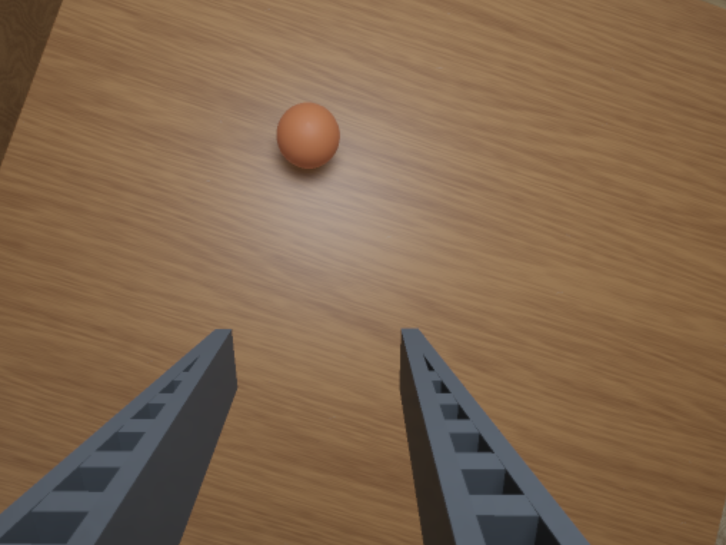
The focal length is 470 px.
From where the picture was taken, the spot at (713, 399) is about 0.481 meters away.
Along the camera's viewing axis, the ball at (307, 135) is 0.395 meters out.
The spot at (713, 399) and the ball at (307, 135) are 0.464 meters apart.
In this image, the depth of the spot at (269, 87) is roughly 0.450 meters.
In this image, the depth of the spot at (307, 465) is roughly 0.430 meters.
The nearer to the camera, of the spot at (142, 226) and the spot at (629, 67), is the spot at (142, 226).
